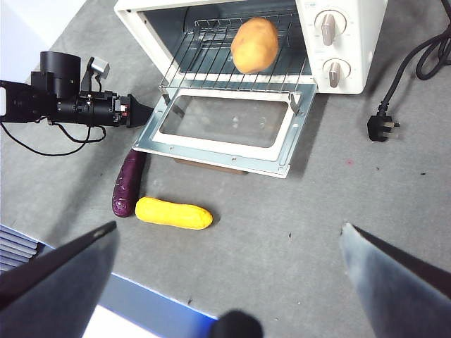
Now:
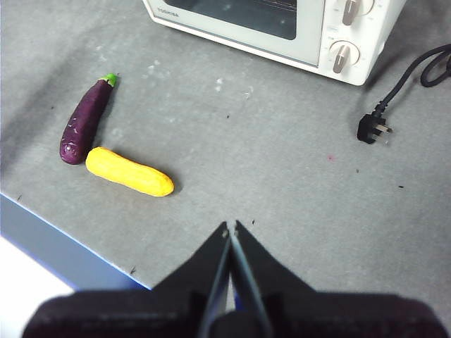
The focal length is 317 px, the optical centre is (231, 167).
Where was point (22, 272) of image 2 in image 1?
[95, 320]
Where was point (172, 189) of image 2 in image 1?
[211, 220]
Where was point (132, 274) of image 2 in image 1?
[189, 304]
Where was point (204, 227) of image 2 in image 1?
[246, 248]
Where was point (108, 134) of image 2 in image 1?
[150, 185]
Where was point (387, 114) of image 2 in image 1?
[393, 112]
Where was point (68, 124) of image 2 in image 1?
[116, 184]
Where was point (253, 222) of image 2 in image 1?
[290, 235]
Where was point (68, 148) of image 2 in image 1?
[119, 203]
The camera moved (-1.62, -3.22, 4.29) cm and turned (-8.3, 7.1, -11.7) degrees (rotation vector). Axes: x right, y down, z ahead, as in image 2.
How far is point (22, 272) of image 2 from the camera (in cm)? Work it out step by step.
Same point in image 1: (95, 320)
Lens distortion: small
Without the rotation = (95, 320) rotated by (8.3, -7.1, 11.7) degrees = (30, 241)
Disparity in y = 241 - 272 = -31 px
Pixels from centre = 241 - 167 = 74 px
Depth = (focal length * move down - pixels from centre * move ahead) / disparity = (317 * (-3.22) - 74 * 4.29) / (-31) = (-1020.74 - 317.46) / (-31) = -1338.2 / (-31) = 43.2 cm
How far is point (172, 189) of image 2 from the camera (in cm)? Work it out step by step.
Same point in image 1: (211, 220)
Lens distortion: small
Without the rotation = (211, 220) rotated by (8.3, -7.1, 11.7) degrees = (166, 165)
Disparity in y = 165 - 189 = -24 px
Pixels from centre = 165 - 167 = -2 px
Depth = (focal length * move down - pixels from centre * move ahead) / disparity = (317 * (-3.22) - (-2) * 4.29) / (-24) = (-1020.74 - (-8.58)) / (-24) = -1012.16 / (-24) = 42.2 cm
